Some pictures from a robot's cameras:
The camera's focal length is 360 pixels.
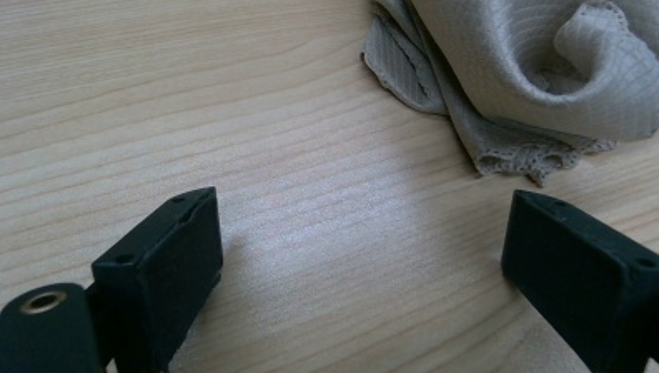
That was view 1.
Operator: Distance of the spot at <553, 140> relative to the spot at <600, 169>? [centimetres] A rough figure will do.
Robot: Around 2 cm.
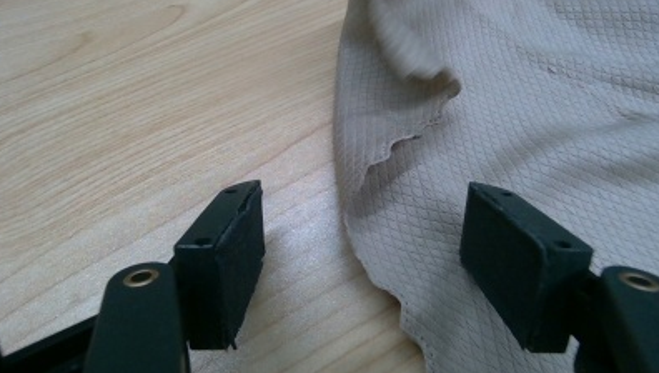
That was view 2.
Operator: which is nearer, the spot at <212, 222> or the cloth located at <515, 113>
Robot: Pretty sure it's the spot at <212, 222>.
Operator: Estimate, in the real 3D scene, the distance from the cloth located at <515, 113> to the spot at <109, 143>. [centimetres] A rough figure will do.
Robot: Looks like 15 cm.
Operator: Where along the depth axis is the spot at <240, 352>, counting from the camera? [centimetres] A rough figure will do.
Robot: 9 cm or so.
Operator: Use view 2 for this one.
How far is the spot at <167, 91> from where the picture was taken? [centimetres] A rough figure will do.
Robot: Looks like 14 cm.
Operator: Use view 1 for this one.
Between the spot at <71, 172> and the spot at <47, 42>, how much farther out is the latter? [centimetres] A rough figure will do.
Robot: Looks like 3 cm.
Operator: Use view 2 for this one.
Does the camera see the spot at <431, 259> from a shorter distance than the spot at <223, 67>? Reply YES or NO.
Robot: YES
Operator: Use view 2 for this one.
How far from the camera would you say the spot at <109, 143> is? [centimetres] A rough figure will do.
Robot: The spot at <109, 143> sits about 13 cm away.
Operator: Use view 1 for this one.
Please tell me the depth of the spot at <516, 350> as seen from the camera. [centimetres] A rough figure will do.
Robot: It's roughly 9 cm from the lens.
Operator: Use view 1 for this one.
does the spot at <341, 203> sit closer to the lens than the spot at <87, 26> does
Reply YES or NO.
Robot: YES
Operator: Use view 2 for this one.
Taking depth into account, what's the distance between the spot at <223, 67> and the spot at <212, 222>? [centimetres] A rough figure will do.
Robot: That's roughly 9 cm.
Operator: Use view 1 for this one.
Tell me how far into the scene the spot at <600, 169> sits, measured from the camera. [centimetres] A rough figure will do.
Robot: The depth is 12 cm.
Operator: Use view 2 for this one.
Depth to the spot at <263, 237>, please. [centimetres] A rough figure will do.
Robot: Around 11 cm.
